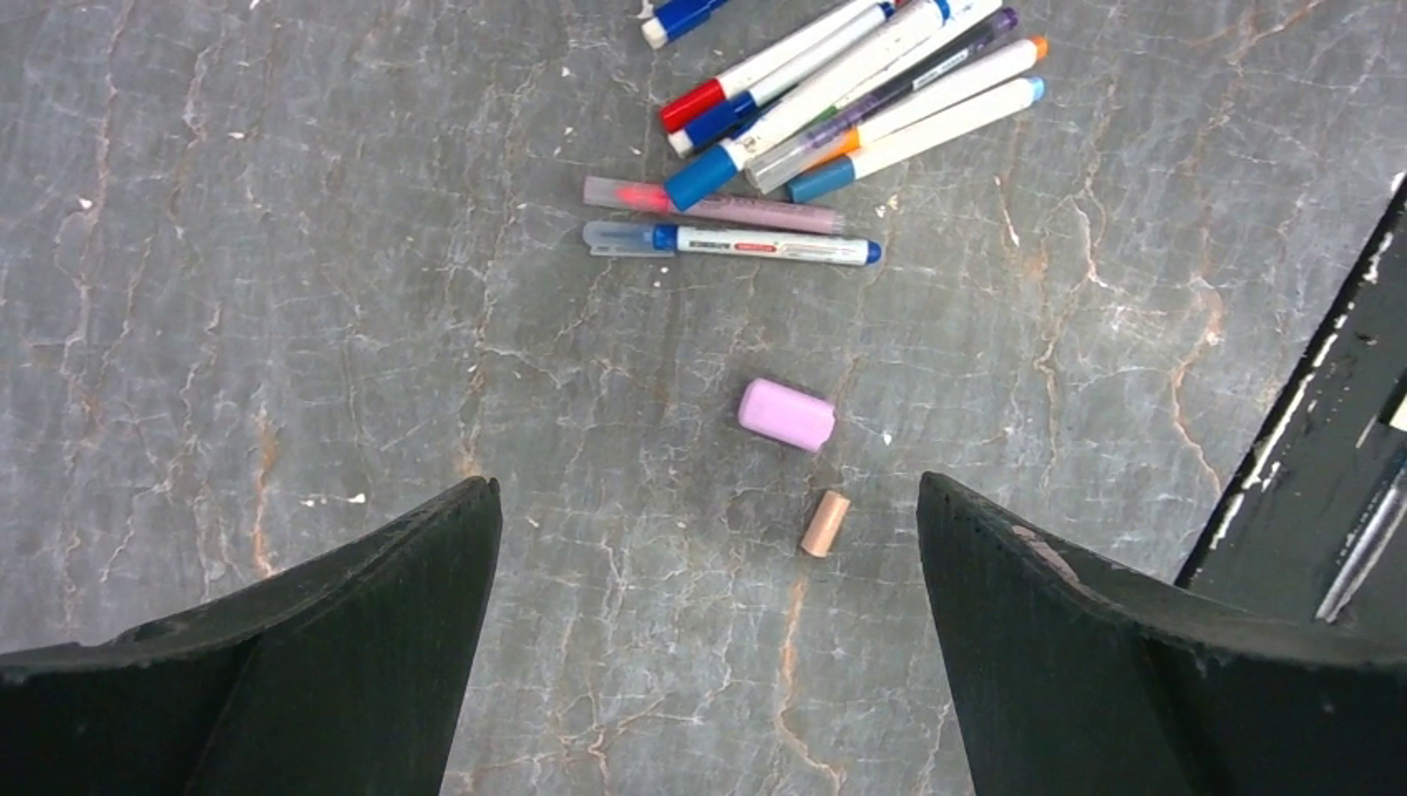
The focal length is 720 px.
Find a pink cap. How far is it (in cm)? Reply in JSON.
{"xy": [788, 415], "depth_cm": 32.3}
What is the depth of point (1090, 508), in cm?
34.6
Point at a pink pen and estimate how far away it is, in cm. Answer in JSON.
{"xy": [642, 198], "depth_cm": 32.2}
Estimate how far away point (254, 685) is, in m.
0.069
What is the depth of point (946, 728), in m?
0.357
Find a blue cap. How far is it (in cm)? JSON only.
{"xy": [828, 178], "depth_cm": 32.2}
